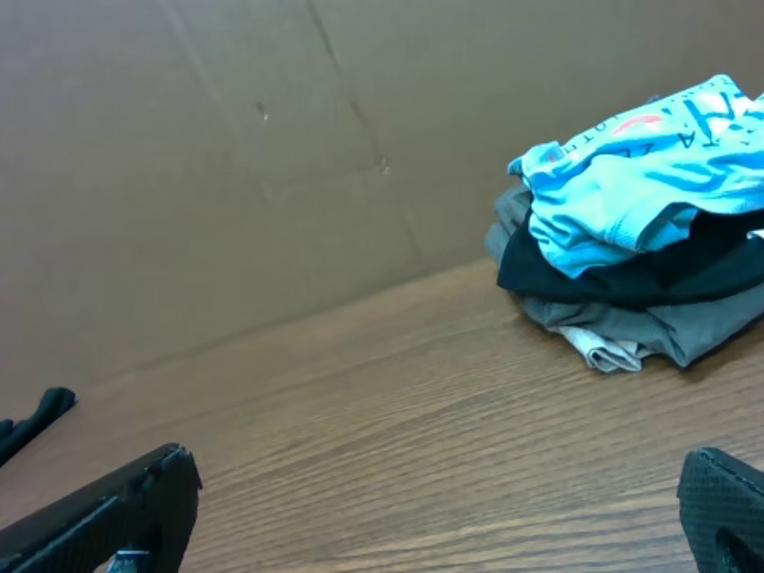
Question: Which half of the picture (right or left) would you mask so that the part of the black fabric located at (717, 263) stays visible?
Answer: left

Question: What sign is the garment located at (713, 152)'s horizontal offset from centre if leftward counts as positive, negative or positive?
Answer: negative

